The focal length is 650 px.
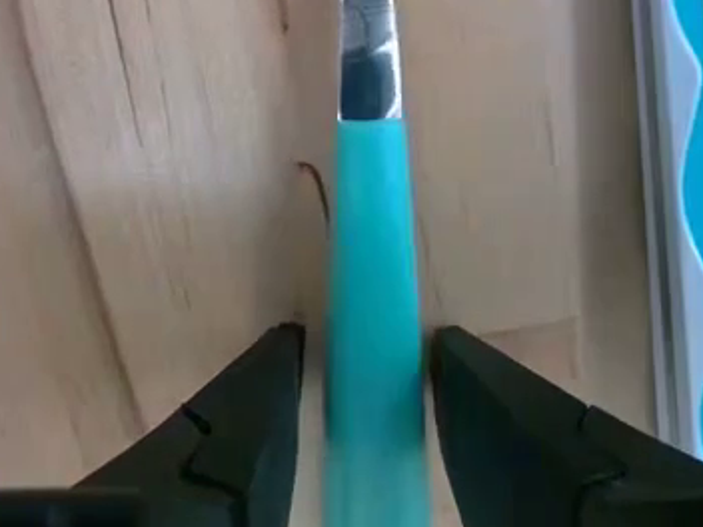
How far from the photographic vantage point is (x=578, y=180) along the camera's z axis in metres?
0.099

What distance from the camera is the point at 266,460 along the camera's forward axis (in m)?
0.073

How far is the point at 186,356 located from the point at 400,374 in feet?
0.126

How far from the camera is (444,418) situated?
0.097m

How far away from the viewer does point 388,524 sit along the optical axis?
0.323ft

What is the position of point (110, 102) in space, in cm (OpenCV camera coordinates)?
(-3.9, -2.6, 10.2)

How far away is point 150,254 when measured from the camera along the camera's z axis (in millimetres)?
108

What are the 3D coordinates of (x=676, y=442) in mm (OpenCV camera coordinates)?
(49, 27, 100)

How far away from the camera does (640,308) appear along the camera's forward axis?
0.103 meters

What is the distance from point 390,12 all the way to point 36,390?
87 millimetres

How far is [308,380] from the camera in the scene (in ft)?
0.362

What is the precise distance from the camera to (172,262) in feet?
0.355

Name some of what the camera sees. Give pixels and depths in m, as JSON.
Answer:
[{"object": "spoon", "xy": [368, 94], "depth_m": 0.093}]
